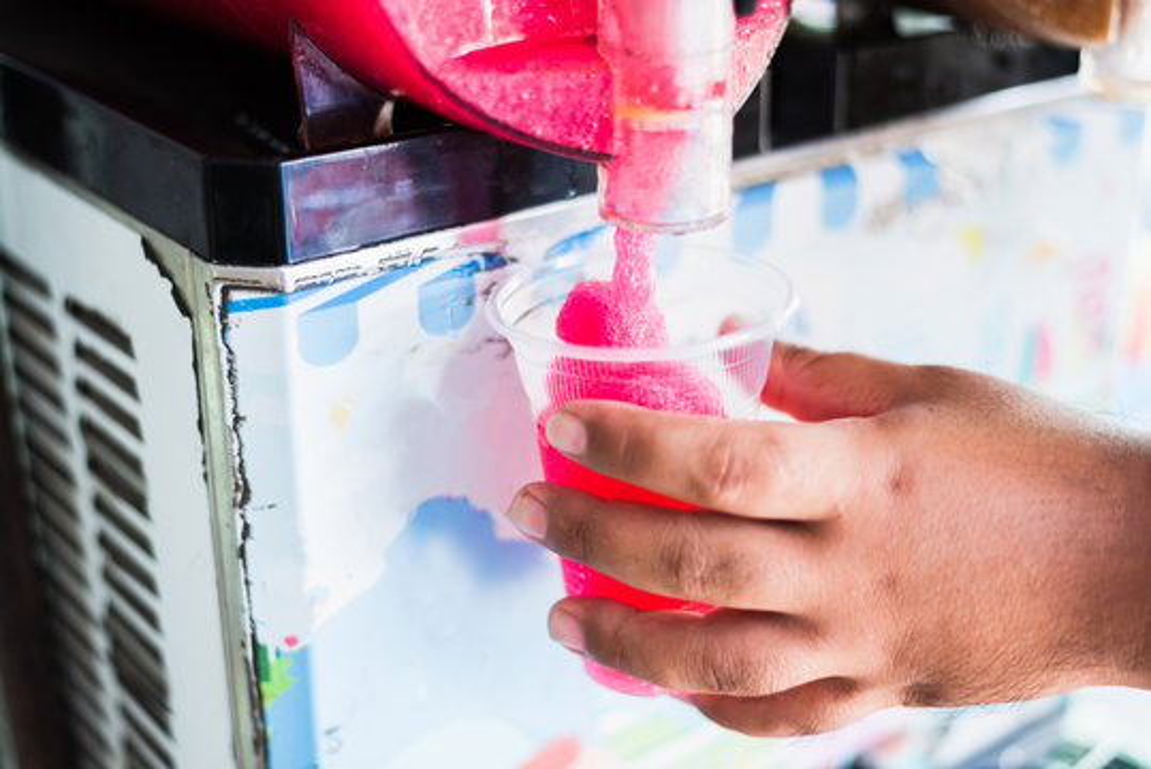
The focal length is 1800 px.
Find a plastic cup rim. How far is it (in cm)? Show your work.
Position in the image: (639, 353)
Edges: (490, 321), (797, 308)
Span in the image = √((797 − 490)² + (321 − 308)²) = 307 px
True span ≈ 9.0 cm
Depth = focal length × true span ÷ span in the image = 1800 × 9.0 ÷ 307 = 52.8 cm
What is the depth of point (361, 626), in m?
0.58
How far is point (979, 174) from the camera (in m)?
0.73
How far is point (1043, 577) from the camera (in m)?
0.54
